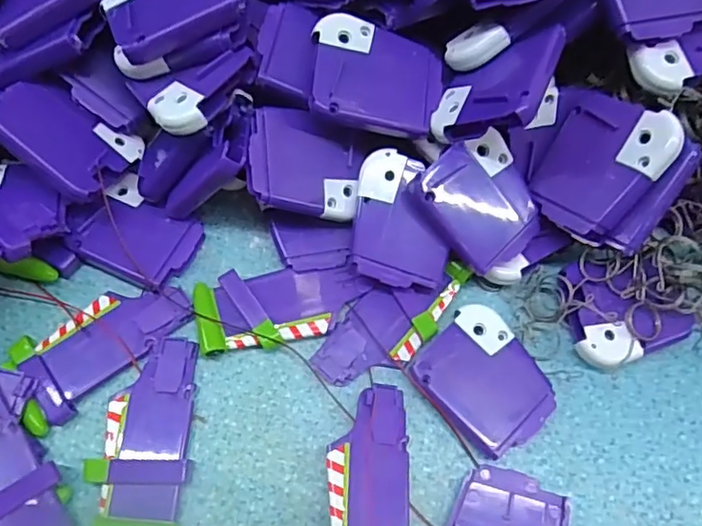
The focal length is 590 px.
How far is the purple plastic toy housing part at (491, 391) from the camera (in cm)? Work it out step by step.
Opposite edges: (441, 331), (532, 435)
Actual size ≈ 6.5 cm
Apparent size = sqrt((532 - 441)^2 + (435 - 331)^2) = 138 px
Depth = focal length * actual size / apparent size = 590 * 6.5 / 138 = 27.8 cm
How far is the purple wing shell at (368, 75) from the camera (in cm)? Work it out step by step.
Opposite edges: (313, 75), (442, 75)
Actual size ≈ 6.1 cm
Apparent size = 442 - 313 = 129 px
Depth = focal length * actual size / apparent size = 590 * 6.1 / 129 = 27.9 cm
